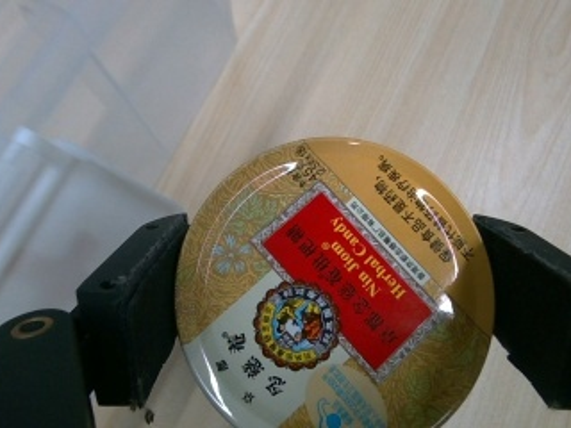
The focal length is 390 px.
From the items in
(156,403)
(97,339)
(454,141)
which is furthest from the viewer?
(454,141)

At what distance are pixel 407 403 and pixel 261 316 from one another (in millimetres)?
34

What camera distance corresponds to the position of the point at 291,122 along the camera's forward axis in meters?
0.199

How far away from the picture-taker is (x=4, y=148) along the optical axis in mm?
194

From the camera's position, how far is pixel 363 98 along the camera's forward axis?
20.2cm

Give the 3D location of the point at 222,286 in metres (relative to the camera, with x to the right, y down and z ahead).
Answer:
(-0.013, 0.015, 0.080)

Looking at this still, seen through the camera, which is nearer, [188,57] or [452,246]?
[452,246]

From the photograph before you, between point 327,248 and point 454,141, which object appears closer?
point 327,248

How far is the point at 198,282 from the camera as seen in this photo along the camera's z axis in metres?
0.080

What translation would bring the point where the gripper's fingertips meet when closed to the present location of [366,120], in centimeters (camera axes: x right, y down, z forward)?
(2.9, -5.5, 8.7)

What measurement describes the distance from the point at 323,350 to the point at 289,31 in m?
0.185

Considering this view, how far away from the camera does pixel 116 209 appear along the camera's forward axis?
0.616 ft

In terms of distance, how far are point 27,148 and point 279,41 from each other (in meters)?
0.141

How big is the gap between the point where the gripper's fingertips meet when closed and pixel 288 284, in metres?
0.036

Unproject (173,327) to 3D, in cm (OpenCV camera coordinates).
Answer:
(-2.5, 2.5, 8.6)

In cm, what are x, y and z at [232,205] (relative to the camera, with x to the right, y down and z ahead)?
(-1.1, -0.2, 8.2)

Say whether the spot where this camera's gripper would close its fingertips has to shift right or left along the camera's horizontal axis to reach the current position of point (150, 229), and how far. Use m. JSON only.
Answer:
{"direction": "left", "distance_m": 0.044}

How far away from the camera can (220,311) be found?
3.12 inches

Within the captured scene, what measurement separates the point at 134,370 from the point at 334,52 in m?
0.189

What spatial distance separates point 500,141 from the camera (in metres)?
0.197

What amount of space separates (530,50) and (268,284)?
0.715 ft

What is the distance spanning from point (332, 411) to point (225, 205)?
1.83 inches

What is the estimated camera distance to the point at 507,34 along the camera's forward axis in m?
0.212

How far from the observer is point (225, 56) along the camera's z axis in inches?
8.15

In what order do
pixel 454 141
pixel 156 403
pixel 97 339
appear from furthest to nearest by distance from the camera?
pixel 454 141, pixel 156 403, pixel 97 339

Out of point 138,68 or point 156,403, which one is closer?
point 156,403

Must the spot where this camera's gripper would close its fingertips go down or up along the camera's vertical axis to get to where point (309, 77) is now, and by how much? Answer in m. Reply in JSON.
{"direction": "up", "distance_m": 0.079}
